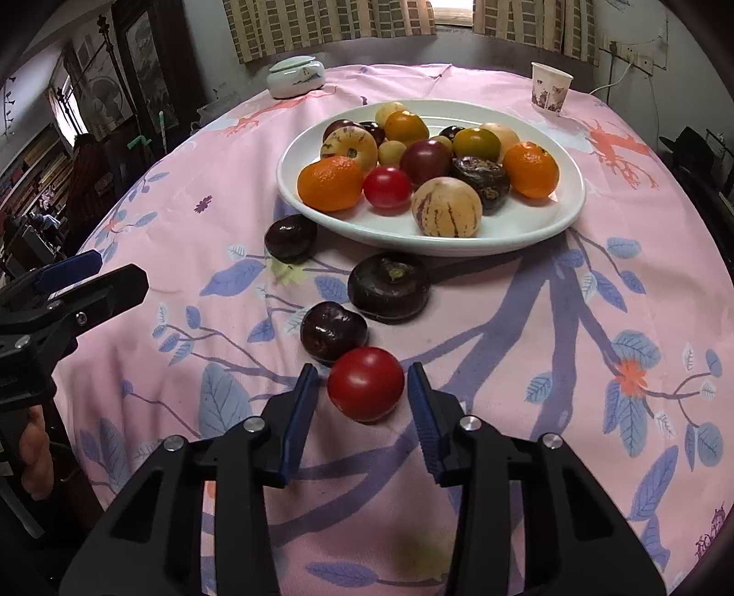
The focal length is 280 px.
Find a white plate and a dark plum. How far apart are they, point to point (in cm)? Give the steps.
White plate: at (527, 234), depth ≈ 12.6 cm
Dark plum: at (332, 333), depth ≈ 12.9 cm
Offset in the image plane ≈ 11.1 cm
Depth offset = 12.9 - 12.6 = 0.3 cm
Straight-line distance = √(offset in the image plane² + depth offset²) = √(11.1² + 0.3²) = 11.1 cm
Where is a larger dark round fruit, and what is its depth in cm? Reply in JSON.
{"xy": [389, 286], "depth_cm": 14.1}
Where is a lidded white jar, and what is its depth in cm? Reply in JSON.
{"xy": [296, 76], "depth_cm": 45.1}
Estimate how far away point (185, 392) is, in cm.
13.7
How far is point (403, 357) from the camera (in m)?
0.138
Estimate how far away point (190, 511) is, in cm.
4.8
